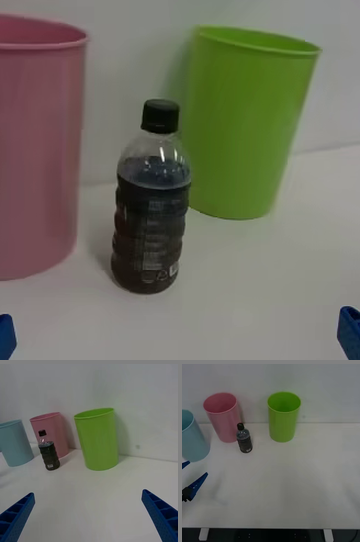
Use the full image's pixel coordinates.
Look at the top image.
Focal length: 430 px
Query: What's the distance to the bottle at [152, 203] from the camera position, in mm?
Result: 374 mm.
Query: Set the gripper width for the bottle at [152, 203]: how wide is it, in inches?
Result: 2.6 in.
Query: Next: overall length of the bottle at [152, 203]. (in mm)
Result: 187 mm.
